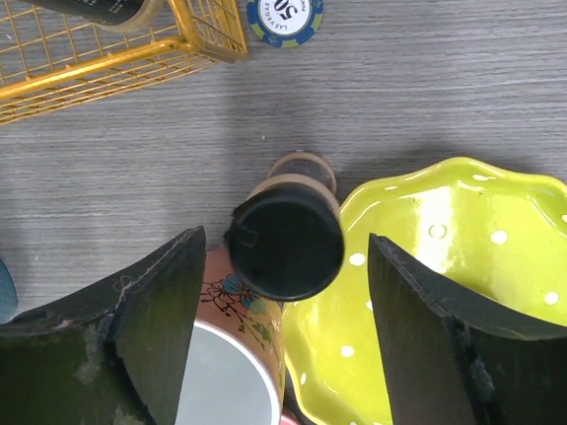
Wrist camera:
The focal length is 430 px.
Operator: position of the small bottle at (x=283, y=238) wrt camera, x right, y down, z forward, units mm?
Robot: (-3, 15, 146)
